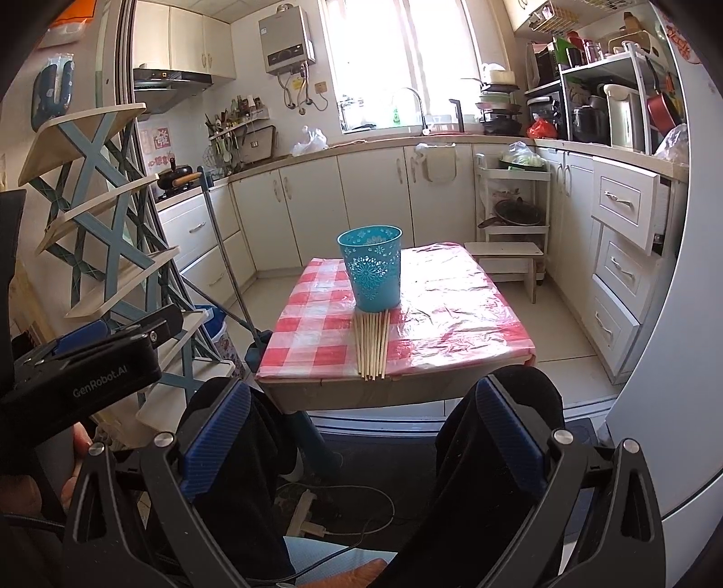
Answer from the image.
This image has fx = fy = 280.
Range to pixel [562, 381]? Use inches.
I'd say 32.9 inches.
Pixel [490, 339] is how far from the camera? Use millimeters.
It's roughly 473 millimeters from the lens.
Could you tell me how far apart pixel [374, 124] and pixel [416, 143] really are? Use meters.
That's roughly 0.733 meters.
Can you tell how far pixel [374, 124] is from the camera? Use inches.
72.2 inches from the camera.
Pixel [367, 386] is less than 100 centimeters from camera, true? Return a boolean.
true
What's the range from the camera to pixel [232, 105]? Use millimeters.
Depth: 1704 millimeters.
